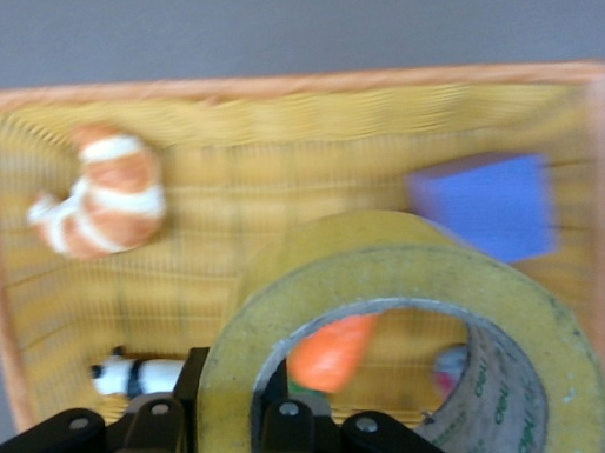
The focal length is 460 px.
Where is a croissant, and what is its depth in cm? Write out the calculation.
Location: (112, 212)
Endpoints: (72, 258), (138, 138)
Span in pixels = sqrt((138 - 72)^2 + (258 - 138)^2) = 137 px
Actual span ≈ 9.7 cm
Distance from the camera = focal length * actual span / span in pixels = 460 * 9.7 / 137 = 32.6 cm
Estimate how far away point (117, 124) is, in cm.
31.5
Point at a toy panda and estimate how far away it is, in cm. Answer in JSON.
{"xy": [120, 374], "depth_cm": 35.0}
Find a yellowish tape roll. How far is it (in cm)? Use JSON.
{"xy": [523, 420], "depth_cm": 13.7}
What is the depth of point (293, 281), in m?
0.12
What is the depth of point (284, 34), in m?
0.33
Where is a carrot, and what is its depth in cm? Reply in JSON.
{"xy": [324, 361], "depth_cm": 32.1}
